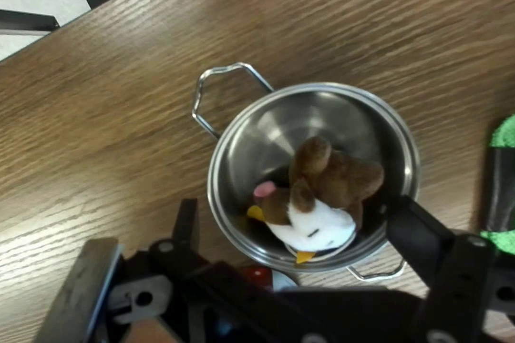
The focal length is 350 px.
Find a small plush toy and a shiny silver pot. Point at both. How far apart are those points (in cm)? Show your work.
Small plush toy: at (334, 179), depth ≈ 14.9 cm
Shiny silver pot: at (312, 112), depth ≈ 16.7 cm
Gap across the image ≈ 3.2 cm
Depth gap = 16.7 − 14.9 = 1.8 cm
Distance = √(gap across the image² + depth gap²) = √(3.2² + 1.8²) = 3.7 cm
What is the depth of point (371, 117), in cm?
15.6
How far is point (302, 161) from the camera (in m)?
0.15
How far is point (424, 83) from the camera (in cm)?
17.4
